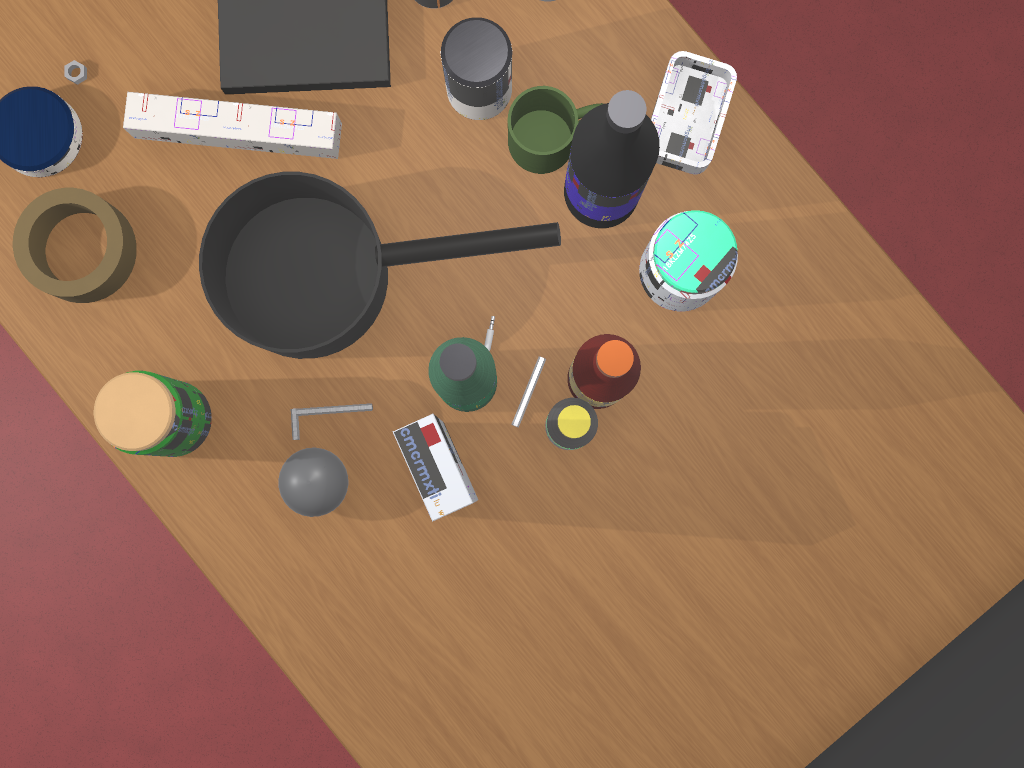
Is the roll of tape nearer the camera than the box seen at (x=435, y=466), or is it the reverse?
the box
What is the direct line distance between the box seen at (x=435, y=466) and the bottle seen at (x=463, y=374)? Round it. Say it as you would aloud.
nine centimetres
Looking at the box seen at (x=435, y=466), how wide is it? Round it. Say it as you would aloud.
four centimetres
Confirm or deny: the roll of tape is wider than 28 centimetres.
nope
